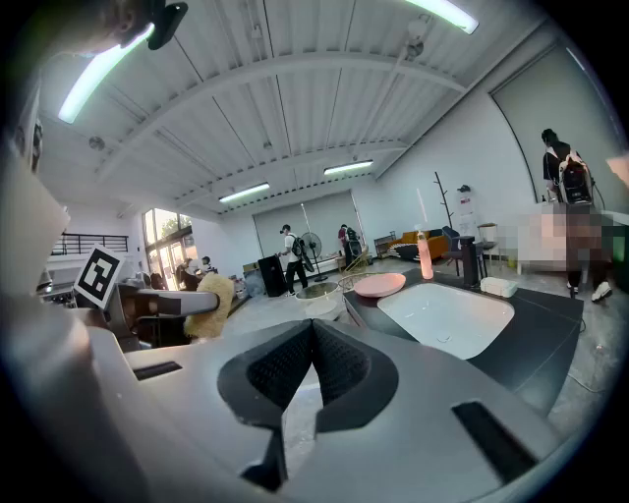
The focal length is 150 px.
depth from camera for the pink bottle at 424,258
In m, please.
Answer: ~0.60 m
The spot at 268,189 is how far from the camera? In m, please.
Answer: ~3.98 m
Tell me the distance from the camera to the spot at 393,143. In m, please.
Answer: ~2.79 m
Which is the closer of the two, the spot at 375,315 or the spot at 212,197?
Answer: The spot at 375,315
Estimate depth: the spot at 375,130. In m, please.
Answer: ~2.35 m
